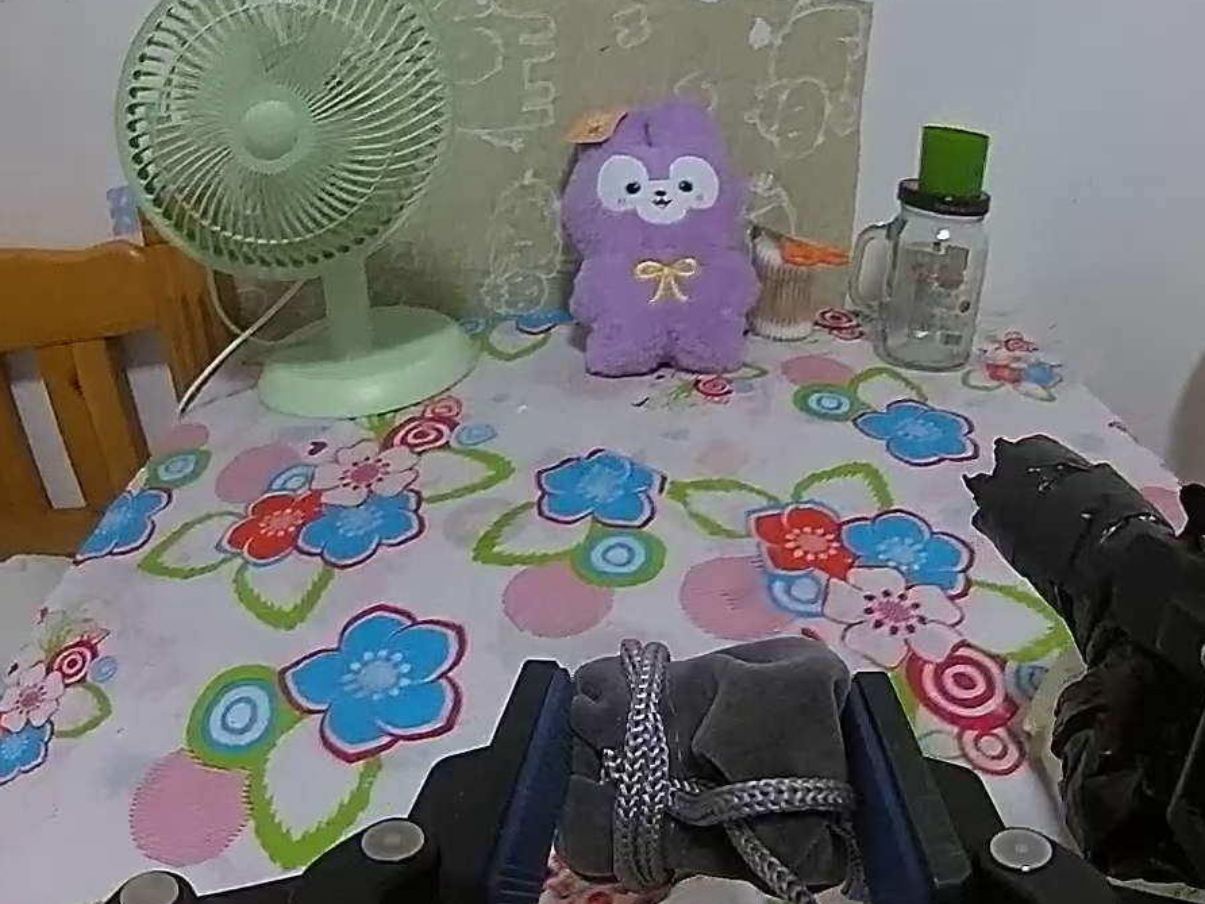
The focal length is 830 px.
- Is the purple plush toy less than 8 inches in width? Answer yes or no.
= Yes.
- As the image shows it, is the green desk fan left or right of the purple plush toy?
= left
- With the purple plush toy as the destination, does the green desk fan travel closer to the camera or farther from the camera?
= farther
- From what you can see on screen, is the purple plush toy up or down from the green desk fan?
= down
